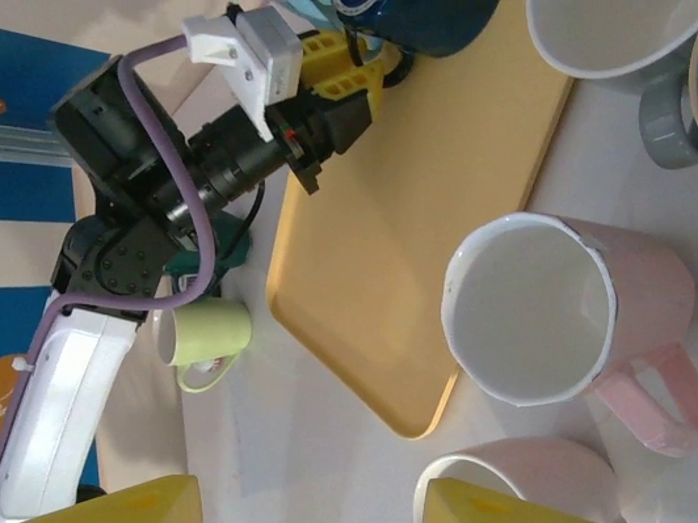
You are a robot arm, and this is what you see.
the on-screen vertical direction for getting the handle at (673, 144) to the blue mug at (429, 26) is up
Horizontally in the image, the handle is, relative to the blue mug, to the right.
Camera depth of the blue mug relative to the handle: farther.
